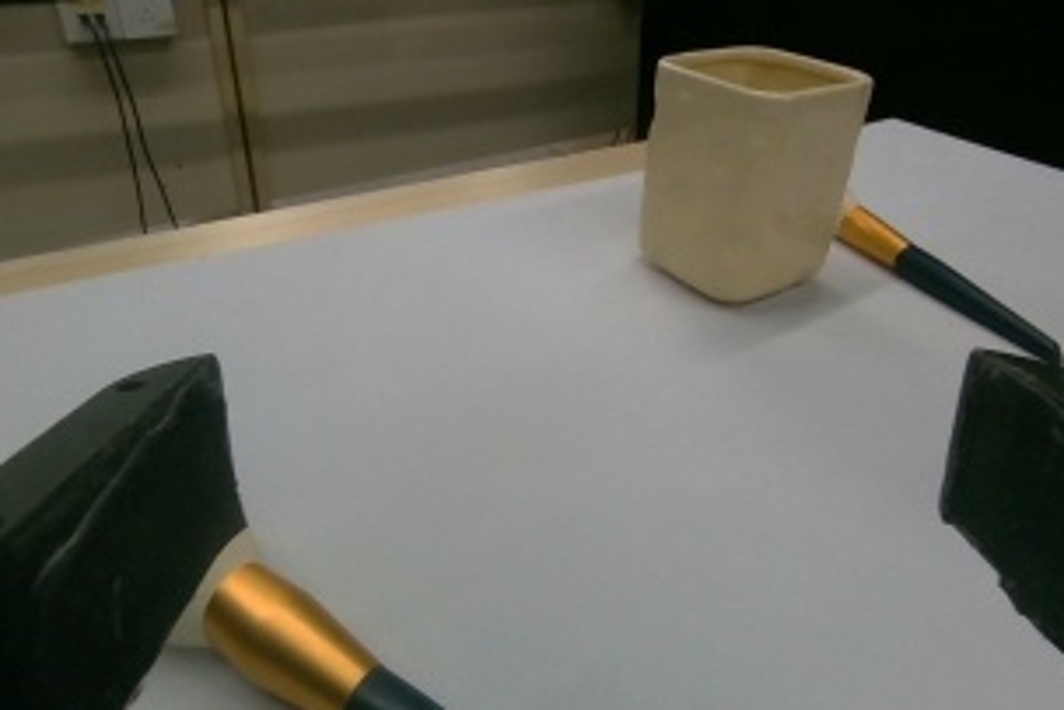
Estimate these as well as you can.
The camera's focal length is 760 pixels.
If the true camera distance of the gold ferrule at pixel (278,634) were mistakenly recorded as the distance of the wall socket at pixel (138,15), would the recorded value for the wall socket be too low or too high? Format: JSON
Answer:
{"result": "too low"}
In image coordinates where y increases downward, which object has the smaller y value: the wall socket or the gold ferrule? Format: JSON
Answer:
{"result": "the wall socket"}
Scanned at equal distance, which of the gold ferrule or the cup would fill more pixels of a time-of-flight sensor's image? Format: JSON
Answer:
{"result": "the cup"}
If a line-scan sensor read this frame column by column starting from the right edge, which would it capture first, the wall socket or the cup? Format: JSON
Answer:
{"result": "the cup"}
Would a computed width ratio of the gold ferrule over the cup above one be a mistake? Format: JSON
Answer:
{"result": "yes"}
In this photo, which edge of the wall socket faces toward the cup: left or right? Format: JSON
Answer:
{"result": "right"}
